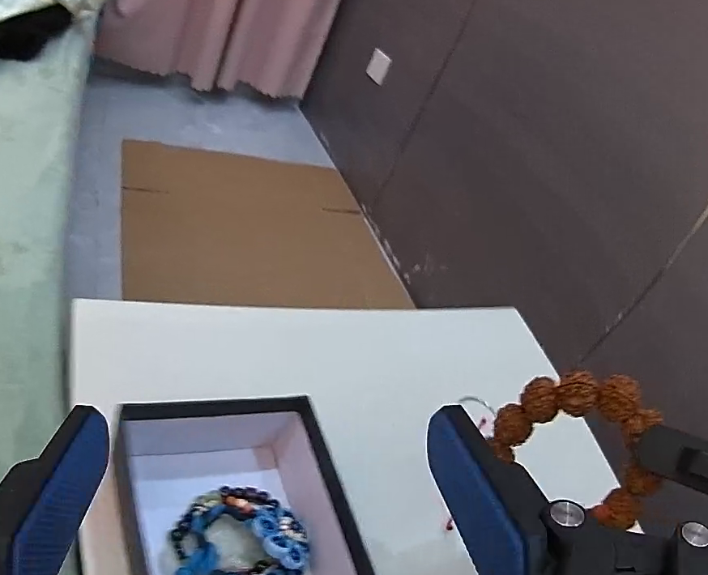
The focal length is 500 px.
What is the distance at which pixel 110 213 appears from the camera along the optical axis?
40.28 inches

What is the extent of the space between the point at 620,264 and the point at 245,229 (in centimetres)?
83.7

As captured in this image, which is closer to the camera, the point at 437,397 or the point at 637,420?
the point at 637,420

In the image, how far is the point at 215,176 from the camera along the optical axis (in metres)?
1.295

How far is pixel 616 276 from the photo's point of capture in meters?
0.776

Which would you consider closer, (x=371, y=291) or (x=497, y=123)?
(x=497, y=123)

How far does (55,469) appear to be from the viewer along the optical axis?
7.8 cm

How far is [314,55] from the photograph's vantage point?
5.382 ft

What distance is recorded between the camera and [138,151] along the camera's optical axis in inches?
48.44

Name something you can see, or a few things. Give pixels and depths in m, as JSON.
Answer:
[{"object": "white table", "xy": [424, 355], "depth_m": 0.428}, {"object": "open box", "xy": [245, 525], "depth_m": 0.242}]

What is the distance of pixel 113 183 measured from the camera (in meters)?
1.100

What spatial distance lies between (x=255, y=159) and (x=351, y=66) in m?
0.457

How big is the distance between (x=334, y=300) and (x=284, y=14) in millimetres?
1007

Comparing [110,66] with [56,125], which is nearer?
[56,125]

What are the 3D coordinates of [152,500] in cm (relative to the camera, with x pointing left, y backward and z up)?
(10.5, -23.8, -11.8)

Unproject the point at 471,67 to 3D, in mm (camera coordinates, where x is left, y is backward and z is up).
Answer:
(-292, -1076, 509)

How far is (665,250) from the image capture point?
69.5 centimetres

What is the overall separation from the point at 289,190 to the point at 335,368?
108.0 cm
